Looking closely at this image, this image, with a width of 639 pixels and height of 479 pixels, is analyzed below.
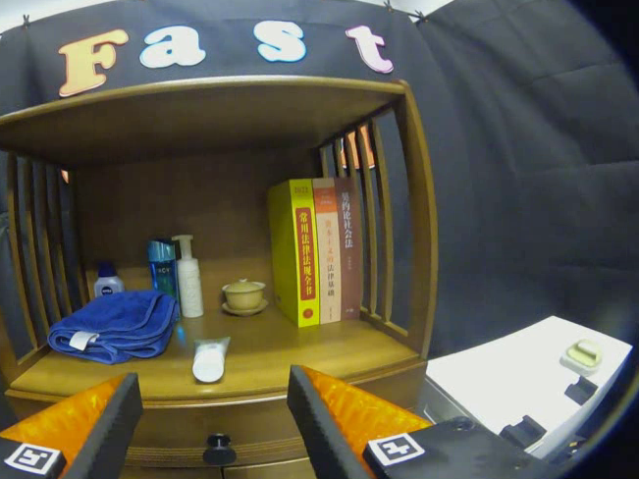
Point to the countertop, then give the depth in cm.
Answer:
(262, 357), 40.4 cm

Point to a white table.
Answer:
[517, 382]

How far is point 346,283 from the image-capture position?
554mm

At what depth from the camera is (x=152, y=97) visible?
11.79 inches

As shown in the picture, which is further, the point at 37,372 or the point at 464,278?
the point at 464,278

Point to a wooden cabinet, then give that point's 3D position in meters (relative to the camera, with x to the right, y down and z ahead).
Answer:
(203, 431), at (-0.110, 0.251, 0.286)

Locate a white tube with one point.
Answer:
(209, 360)

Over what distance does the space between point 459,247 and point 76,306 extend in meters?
1.181

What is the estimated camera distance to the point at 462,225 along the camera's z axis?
111.6cm

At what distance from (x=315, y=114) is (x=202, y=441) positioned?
1.746 feet

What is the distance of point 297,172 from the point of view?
69.5 centimetres

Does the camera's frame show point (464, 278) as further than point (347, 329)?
Yes

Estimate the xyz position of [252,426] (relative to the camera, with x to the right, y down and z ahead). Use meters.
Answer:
(-0.057, 0.245, 0.305)

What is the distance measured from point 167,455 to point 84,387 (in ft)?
0.472

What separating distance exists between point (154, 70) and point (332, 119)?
701 millimetres

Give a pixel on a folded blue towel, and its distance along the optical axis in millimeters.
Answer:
[115, 325], 365 millimeters

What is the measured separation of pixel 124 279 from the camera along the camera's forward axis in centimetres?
56.9

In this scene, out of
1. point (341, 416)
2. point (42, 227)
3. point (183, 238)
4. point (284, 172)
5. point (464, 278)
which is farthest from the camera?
point (464, 278)

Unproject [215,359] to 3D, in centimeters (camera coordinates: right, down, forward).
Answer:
(-11.2, 16.1, 33.5)

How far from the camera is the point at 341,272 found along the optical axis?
548 millimetres

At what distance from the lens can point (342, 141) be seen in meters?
0.603

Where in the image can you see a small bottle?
[108, 279]

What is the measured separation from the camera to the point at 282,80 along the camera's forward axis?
332 mm
